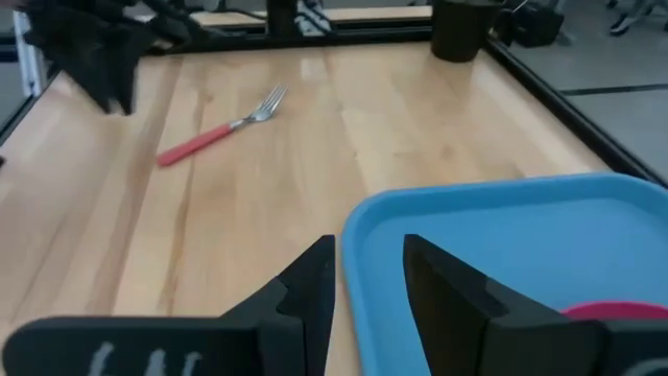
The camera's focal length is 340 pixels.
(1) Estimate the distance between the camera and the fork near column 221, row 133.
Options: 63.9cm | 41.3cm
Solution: 41.3cm
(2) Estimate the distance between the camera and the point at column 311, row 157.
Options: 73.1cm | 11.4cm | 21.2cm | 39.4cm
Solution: 39.4cm
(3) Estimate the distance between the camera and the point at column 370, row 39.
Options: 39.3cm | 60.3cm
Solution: 60.3cm
